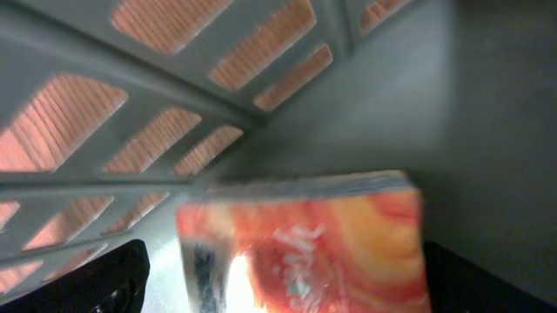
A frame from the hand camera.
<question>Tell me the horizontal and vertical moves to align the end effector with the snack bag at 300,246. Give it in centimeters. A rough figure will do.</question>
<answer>1 centimeter to the right and 2 centimeters up, then it's aligned.</answer>
